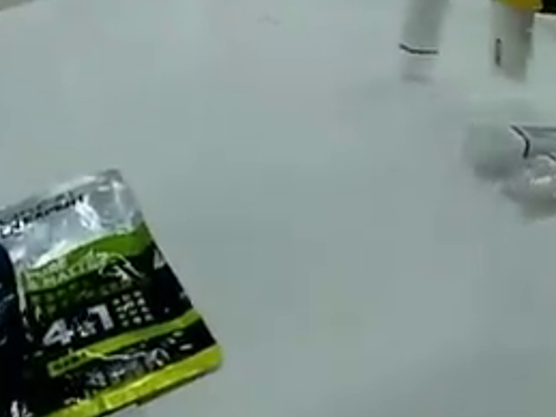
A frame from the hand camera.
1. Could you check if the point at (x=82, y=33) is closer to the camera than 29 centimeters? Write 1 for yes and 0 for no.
0
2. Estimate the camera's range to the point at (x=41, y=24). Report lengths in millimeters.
634 millimeters
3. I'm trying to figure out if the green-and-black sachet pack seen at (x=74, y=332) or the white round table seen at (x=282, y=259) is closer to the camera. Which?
the green-and-black sachet pack
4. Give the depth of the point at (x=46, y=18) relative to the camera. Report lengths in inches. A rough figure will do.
27 inches
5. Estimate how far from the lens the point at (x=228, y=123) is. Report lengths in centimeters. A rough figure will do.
34 centimeters
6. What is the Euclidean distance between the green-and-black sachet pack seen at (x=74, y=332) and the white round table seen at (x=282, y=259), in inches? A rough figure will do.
4 inches
